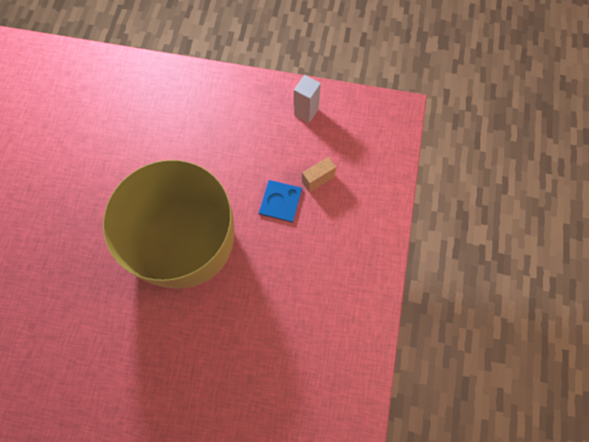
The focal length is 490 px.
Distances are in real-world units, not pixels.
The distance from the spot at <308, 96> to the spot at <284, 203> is 20.4 centimetres.
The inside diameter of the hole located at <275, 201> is 3.4 centimetres.
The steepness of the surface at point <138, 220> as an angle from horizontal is 78°.
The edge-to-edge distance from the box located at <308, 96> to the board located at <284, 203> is 14.1 centimetres.
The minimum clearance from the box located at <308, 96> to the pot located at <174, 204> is 23.4 centimetres.
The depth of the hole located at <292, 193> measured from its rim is 0.5 centimetres.
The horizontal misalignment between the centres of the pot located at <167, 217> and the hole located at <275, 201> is 18.4 centimetres.
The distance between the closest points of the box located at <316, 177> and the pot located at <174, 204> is 15.1 centimetres.
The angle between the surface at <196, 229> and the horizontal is 0°.
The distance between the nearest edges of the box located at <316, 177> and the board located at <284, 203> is 0.7 centimetres.
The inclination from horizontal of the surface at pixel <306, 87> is 0°.
